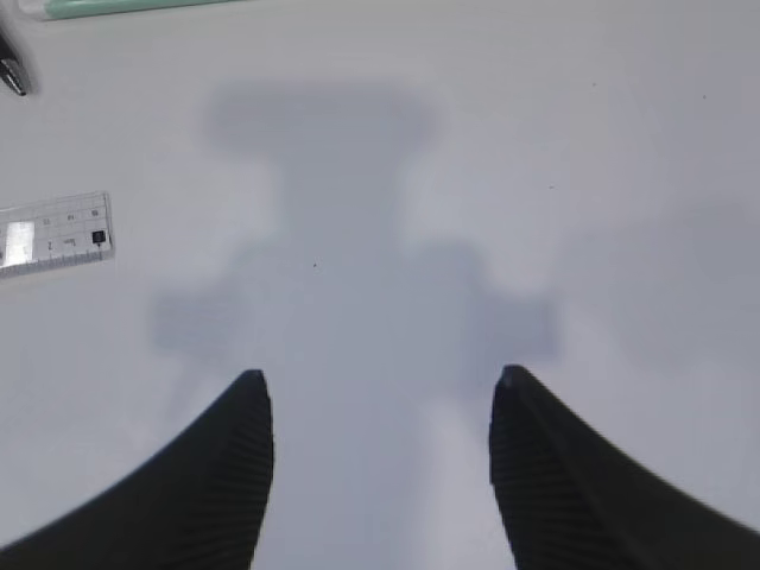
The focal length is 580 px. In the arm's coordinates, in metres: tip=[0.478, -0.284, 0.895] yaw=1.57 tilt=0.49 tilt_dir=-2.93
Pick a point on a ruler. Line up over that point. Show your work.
Ruler: at (54, 233)
Spot straight below the gripper: (403, 341)
Offset right in the image ≈ -0.148 m
Offset up in the image ≈ 0.046 m
Image right, in the arm's axes = (cos(yaw), sin(yaw)) = (cos(1.57), sin(1.57)) = (0.001, 1.000)
Image up, in the arm's axes = (-sin(yaw), cos(yaw)) = (-1.000, 0.001)
Move = offset right · image right + offset up · image up = -0.148 · (0.001, 1.000) + 0.046 · (-1.000, 0.001) = (-0.046, -0.148) m
New position = tip + move = (0.478, -0.284) + (-0.046, -0.148) = (0.432, -0.432) m
Distance to move = √((-0.046)² + (-0.148)²) = 0.155 m
Lined up already (within 0.02 m)? 0.155 ≥ 0.02, so no
